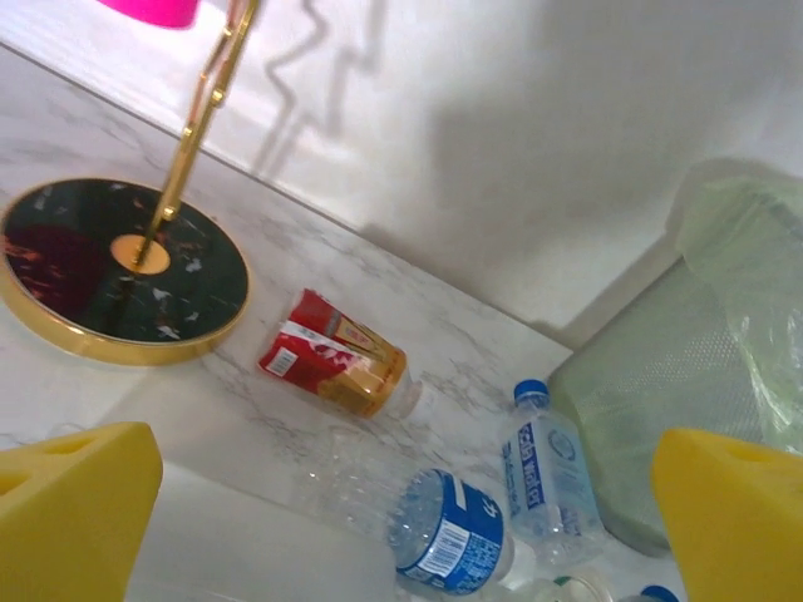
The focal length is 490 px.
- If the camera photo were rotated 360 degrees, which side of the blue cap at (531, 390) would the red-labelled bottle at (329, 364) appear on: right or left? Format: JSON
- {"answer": "left"}
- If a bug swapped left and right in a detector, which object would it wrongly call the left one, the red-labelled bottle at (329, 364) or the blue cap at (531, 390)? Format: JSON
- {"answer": "the blue cap"}
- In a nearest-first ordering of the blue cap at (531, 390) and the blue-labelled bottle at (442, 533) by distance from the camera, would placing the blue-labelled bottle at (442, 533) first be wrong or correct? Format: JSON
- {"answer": "correct"}
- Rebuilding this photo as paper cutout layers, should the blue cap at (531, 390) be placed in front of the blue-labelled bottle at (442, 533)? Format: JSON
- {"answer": "no"}
